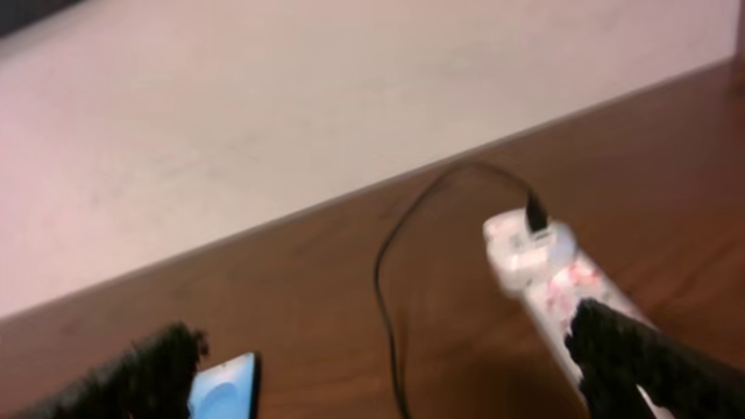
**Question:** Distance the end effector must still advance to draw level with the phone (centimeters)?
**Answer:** 18.7 cm

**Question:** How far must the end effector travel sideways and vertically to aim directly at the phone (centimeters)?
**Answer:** left: 14.4 cm, down: 25.1 cm

